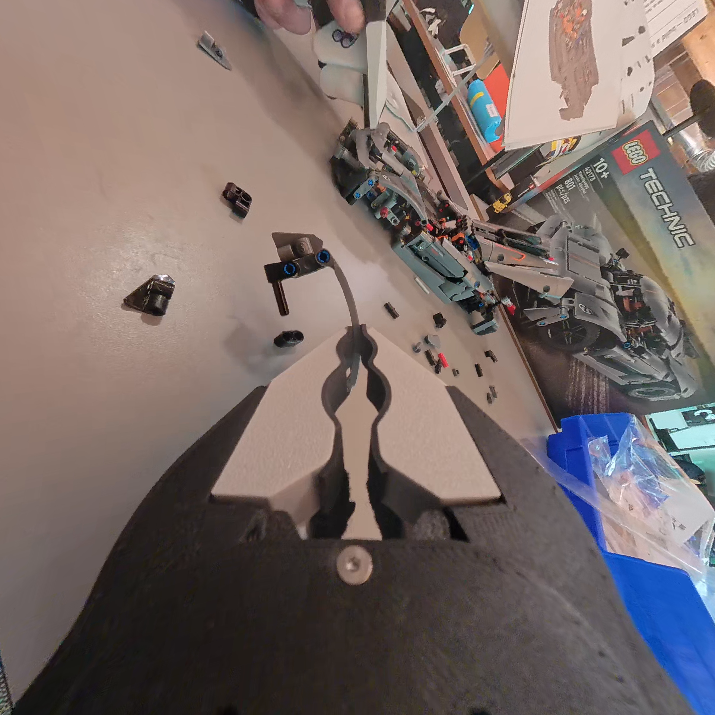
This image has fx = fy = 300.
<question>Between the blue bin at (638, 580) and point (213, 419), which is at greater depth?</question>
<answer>the blue bin at (638, 580)</answer>
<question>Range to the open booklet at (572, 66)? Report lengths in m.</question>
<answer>0.383 m</answer>
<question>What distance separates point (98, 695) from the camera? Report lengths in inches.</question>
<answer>1.5 in</answer>
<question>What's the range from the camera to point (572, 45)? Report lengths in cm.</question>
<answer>37.4 cm</answer>
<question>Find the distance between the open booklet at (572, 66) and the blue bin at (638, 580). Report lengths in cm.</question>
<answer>58.7 cm</answer>
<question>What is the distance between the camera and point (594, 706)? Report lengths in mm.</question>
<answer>37 mm</answer>
